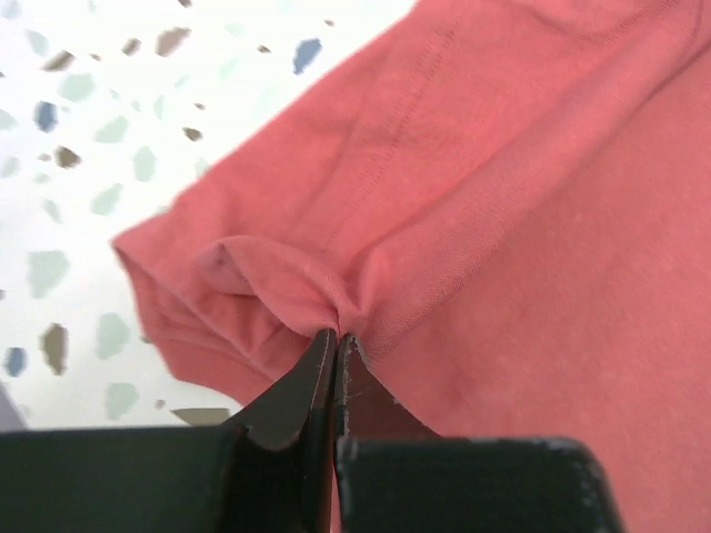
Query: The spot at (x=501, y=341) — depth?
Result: 187 mm.
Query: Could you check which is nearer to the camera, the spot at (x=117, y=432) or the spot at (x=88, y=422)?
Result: The spot at (x=117, y=432).
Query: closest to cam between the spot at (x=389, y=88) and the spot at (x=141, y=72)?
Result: The spot at (x=389, y=88).
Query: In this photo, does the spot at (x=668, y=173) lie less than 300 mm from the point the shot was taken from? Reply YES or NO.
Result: YES.
